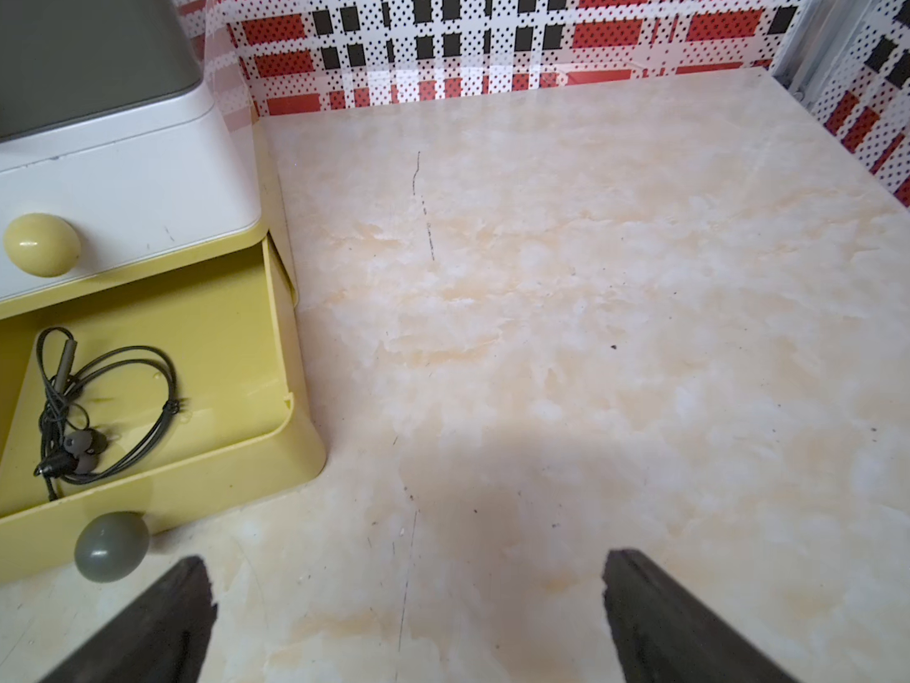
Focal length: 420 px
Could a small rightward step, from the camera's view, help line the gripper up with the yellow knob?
no
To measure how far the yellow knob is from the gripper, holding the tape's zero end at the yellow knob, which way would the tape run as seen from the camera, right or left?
right
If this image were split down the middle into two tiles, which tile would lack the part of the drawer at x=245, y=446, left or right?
right
